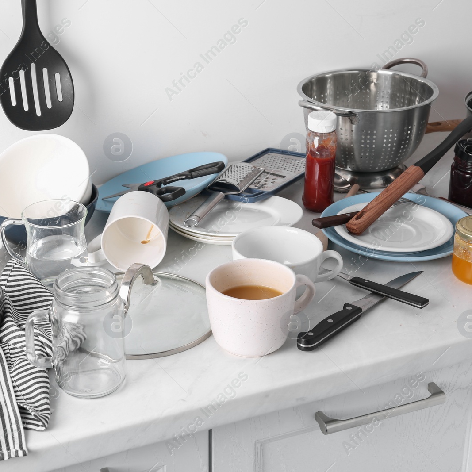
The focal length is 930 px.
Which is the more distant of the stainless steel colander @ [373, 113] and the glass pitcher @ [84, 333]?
the stainless steel colander
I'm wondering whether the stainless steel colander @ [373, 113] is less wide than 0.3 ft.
nope
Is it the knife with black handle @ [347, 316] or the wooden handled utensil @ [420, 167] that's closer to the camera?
the knife with black handle
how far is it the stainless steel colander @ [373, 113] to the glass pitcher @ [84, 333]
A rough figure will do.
2 ft
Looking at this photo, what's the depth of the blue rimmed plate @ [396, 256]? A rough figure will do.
4 ft
